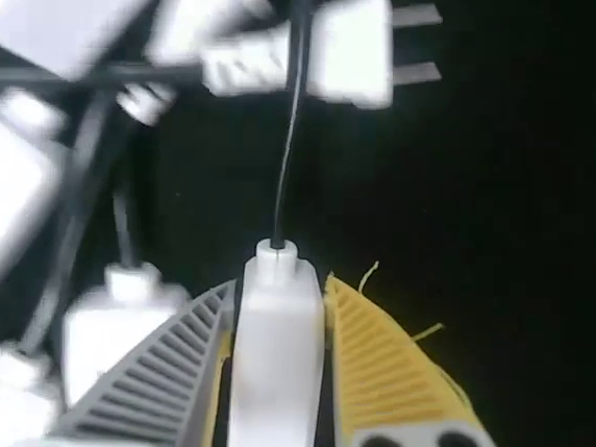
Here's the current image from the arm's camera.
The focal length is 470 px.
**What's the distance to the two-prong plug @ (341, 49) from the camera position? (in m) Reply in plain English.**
Depth: 0.098 meters.

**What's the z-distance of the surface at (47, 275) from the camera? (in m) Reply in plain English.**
I'd estimate 0.116 meters.

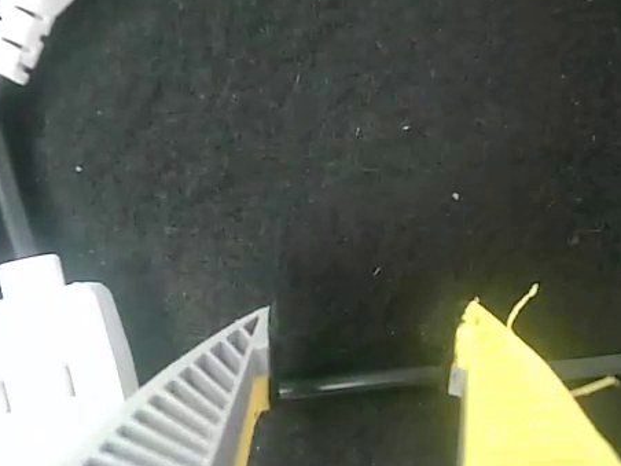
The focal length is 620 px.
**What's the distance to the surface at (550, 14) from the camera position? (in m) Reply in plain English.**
Depth: 0.141 meters.

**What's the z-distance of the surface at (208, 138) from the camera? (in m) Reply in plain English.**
I'd estimate 0.139 meters.

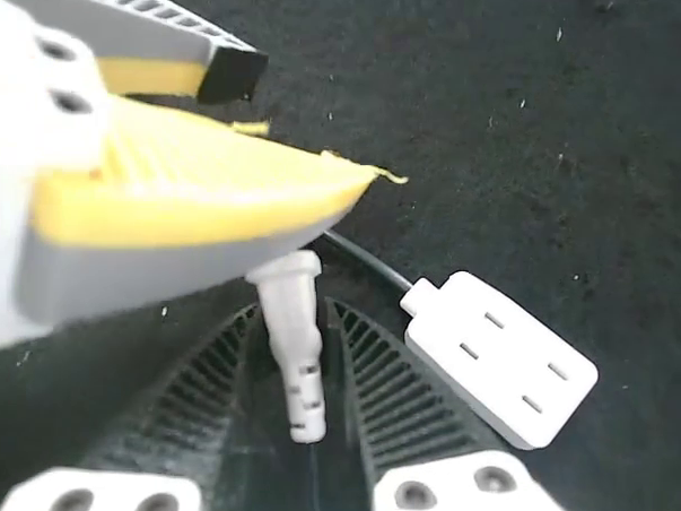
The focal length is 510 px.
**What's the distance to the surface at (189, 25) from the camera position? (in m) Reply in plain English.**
Depth: 0.108 meters.

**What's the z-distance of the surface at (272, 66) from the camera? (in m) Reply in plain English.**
I'd estimate 0.205 meters.

